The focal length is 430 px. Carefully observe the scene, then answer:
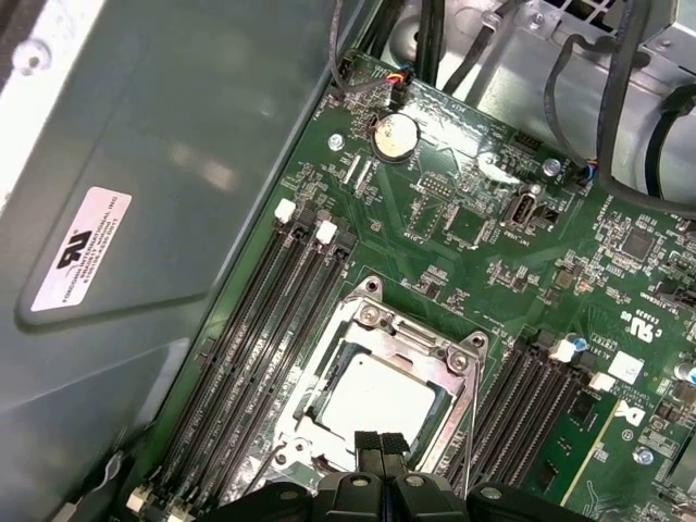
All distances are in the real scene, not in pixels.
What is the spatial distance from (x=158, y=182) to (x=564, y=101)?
7.69 inches

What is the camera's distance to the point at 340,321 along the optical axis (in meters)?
0.202

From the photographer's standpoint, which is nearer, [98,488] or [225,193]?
[225,193]

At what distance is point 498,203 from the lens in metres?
0.200

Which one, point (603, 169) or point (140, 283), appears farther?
point (603, 169)

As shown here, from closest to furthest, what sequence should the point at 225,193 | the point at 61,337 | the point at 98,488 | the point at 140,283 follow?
the point at 61,337, the point at 140,283, the point at 225,193, the point at 98,488

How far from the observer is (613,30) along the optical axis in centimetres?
20.0

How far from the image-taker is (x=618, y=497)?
0.199 m

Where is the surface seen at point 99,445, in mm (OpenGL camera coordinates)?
(-99, -71, -171)

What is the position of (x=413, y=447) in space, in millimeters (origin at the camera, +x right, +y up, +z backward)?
(31, -83, -199)

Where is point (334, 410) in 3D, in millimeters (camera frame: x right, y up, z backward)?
(-5, -65, -197)

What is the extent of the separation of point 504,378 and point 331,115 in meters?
0.146

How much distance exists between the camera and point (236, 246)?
0.658ft

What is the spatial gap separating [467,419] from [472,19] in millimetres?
197

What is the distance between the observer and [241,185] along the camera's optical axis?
0.173 m

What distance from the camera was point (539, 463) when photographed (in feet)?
0.631

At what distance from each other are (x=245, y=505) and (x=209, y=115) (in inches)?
3.89

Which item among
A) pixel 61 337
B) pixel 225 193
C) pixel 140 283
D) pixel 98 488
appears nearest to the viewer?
pixel 61 337

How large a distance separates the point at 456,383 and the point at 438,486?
9.5 centimetres

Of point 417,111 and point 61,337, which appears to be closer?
point 61,337

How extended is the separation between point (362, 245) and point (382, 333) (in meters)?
0.042

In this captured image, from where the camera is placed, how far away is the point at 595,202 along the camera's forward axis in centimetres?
19.8

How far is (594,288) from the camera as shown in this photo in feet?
0.651
